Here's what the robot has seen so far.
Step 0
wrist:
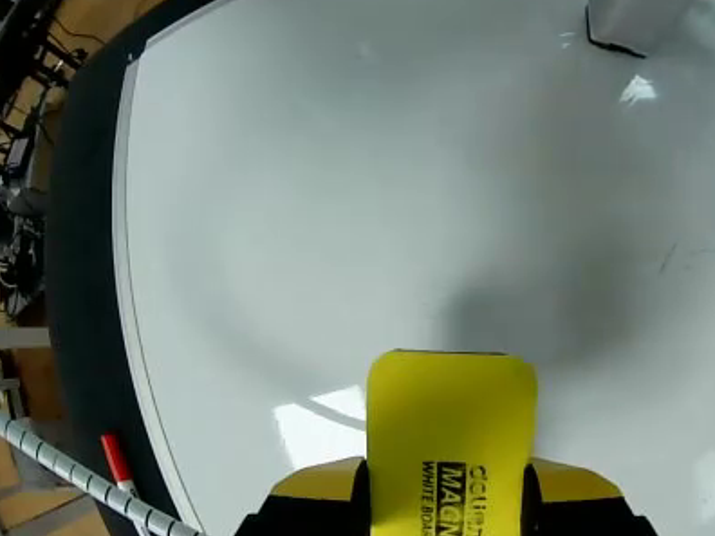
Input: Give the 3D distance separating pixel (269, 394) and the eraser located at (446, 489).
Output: ~13.9 cm.
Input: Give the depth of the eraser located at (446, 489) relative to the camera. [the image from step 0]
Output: ~8.5 cm.
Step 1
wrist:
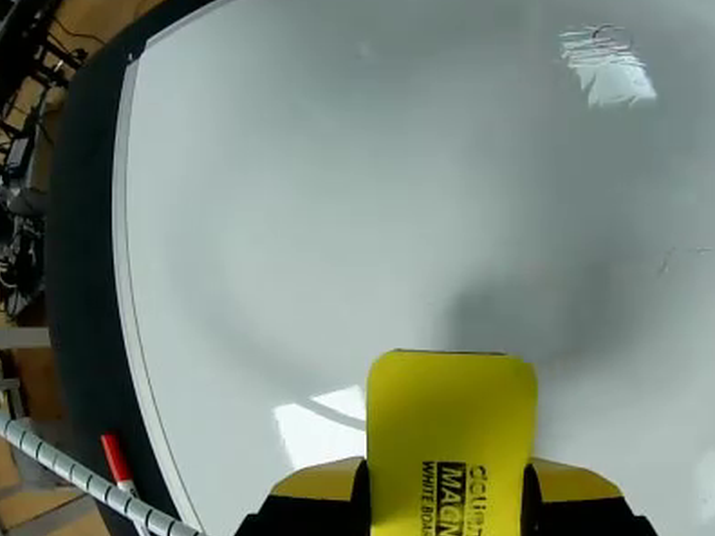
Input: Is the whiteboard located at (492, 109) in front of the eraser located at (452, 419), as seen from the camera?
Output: Nope.
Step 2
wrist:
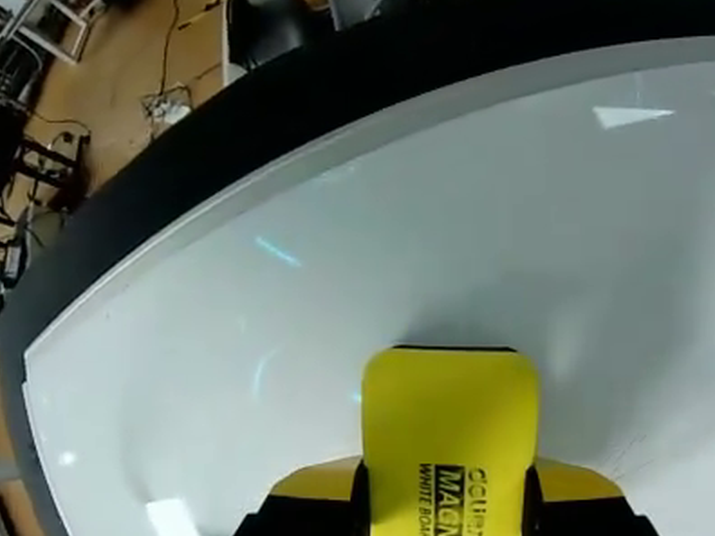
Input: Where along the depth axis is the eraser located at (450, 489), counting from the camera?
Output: ~8.4 cm.
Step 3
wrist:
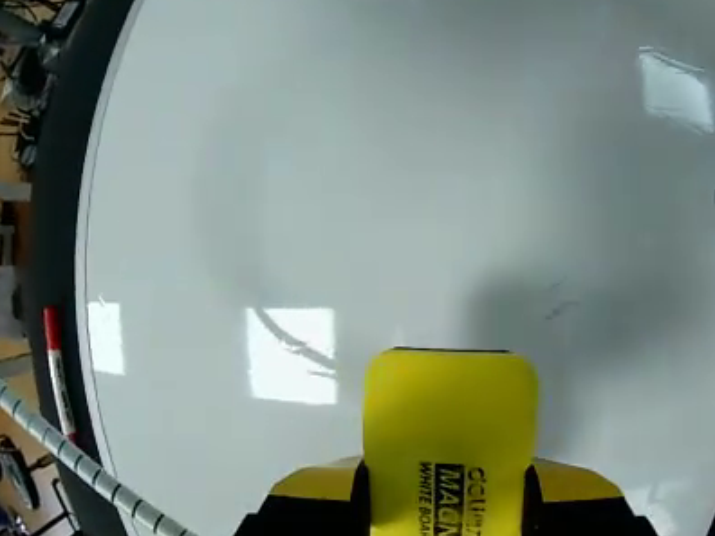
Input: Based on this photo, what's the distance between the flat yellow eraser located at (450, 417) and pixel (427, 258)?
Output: ~10.7 cm.
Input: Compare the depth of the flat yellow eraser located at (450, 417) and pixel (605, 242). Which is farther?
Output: Pixel (605, 242).
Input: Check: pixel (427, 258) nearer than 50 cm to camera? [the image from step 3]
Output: Yep.
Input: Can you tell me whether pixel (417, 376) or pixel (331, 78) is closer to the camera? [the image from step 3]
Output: Pixel (417, 376).
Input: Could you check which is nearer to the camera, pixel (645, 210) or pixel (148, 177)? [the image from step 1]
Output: Pixel (645, 210).
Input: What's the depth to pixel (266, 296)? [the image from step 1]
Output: ~21.1 cm.
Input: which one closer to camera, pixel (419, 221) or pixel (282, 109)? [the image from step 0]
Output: Pixel (419, 221).
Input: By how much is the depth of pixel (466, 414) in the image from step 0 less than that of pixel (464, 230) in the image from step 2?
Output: 3.8 cm.
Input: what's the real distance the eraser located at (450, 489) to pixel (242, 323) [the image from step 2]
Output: ~10.2 cm.
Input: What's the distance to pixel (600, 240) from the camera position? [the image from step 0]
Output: ~17.3 cm.
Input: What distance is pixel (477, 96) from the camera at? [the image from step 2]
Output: ~13.4 cm.
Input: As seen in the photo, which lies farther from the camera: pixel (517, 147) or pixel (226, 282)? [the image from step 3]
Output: Pixel (226, 282).
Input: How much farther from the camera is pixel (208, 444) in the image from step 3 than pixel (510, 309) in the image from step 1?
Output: 4.0 cm.
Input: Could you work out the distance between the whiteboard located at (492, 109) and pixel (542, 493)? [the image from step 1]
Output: ~19.7 cm.
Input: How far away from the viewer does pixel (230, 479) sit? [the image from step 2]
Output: ~14.3 cm.
